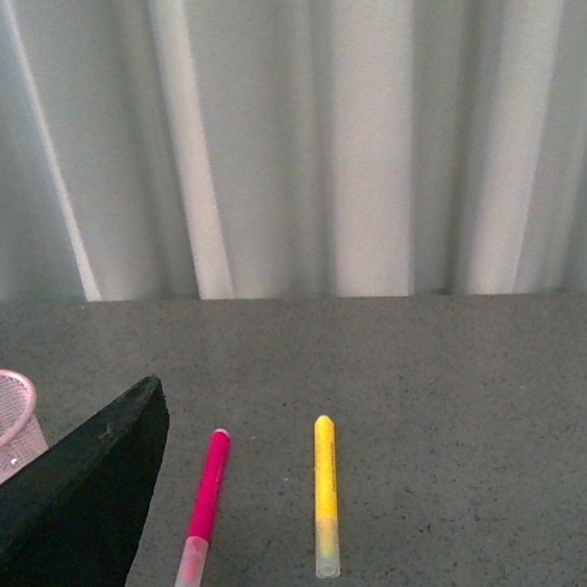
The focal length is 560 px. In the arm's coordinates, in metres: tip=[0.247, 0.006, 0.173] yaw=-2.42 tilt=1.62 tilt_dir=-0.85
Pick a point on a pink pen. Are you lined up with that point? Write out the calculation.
Pink pen: at (203, 494)
Spot straight below the gripper: below the picture
Error right in the picture ≈ -0.114 m
Error up in the picture ≈ 0.205 m
Picture right, in the arm's axes = (cos(yaw), sin(yaw)) = (cos(-2.42), sin(-2.42)) = (-0.751, -0.661)
Picture up, in the arm's axes = (-sin(yaw), cos(yaw)) = (0.661, -0.751)
Move = error right × picture right + error up × picture up = -0.114 × (-0.751, -0.661) + 0.205 × (0.661, -0.751) = (0.221, -0.079) m
Target = tip + move = (0.247, 0.006) + (0.221, -0.079) = (0.468, -0.073) m
Length of the move = √(0.221² + (-0.079)²) = 0.235 m
Lined up (within 0.02 m)? 0.235 ≥ 0.02, so no
